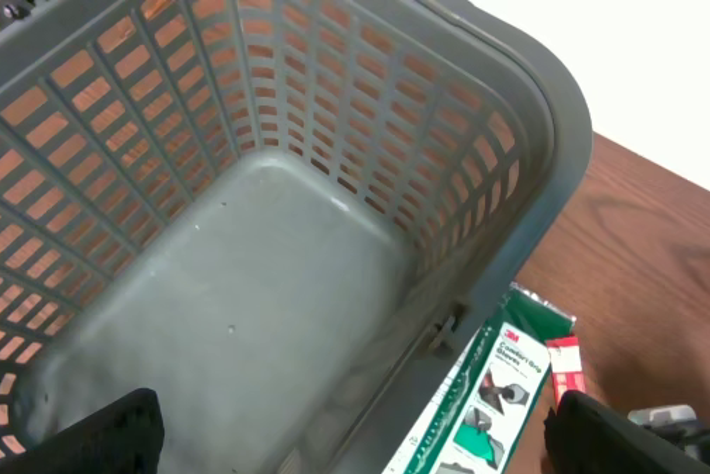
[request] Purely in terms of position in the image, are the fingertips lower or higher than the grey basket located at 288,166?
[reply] The fingertips are lower in the image.
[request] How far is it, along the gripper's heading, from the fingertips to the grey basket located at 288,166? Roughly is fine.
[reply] Roughly 42 centimeters ahead of the tips.
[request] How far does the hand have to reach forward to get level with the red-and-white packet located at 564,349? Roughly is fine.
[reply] 30 centimeters from the fingertips.
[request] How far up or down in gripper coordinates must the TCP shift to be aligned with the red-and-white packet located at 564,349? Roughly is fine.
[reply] The gripper should go 22 centimeters down.
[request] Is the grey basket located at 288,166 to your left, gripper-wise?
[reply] Yes
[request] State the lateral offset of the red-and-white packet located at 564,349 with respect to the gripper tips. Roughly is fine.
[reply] Roughly 21 centimeters to the right.
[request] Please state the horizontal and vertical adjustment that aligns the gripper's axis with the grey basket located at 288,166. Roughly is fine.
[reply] It's 7 centimeters to the left and 6 centimeters down in the gripper's frame.
